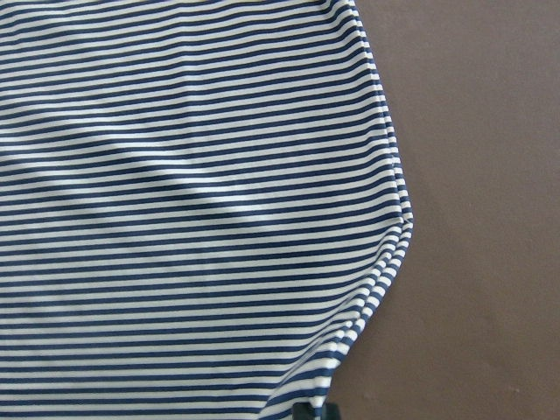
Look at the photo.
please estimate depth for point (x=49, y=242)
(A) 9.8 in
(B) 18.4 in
(A) 9.8 in

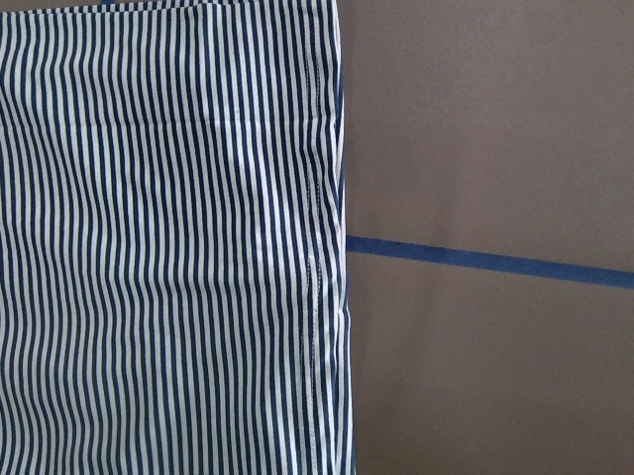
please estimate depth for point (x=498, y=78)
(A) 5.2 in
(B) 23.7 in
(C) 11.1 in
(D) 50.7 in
(C) 11.1 in

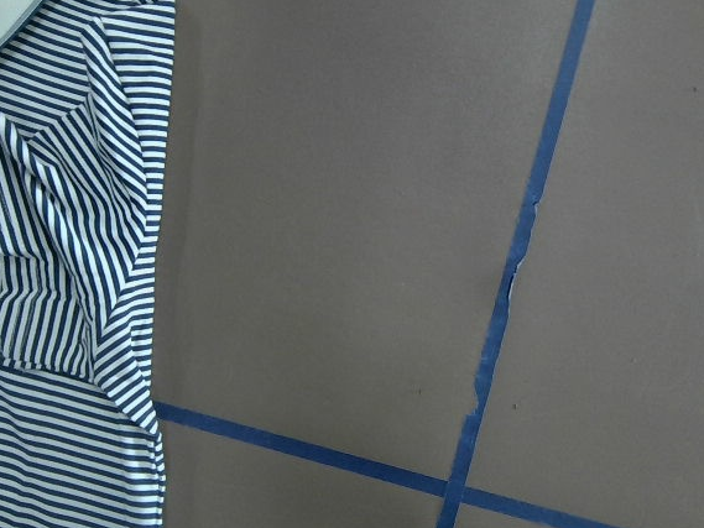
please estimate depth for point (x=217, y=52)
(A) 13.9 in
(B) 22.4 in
(A) 13.9 in

